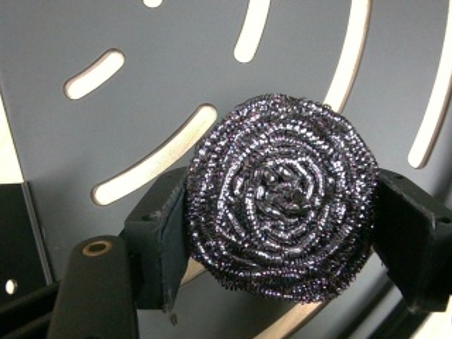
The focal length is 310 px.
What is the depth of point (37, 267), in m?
0.110
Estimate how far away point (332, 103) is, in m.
0.123
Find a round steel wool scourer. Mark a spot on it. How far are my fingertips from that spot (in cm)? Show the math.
Where the fingertips would meet: at (279, 190), depth ≈ 11.4 cm
Round steel wool scourer: at (283, 171), depth ≈ 8.3 cm
Ahead = object depth − fingertip depth = 8.3 − 11.4 = -3.1 cm
Right of the fingertips ≈ -0.1 cm
Down from the fingertips ≈ -0.7 cm
Distance = √(ahead² + right² + down²) = √((-3.1)² + (-0.1)² + (-0.7)²) = 3.2 cm
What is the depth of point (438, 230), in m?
0.068
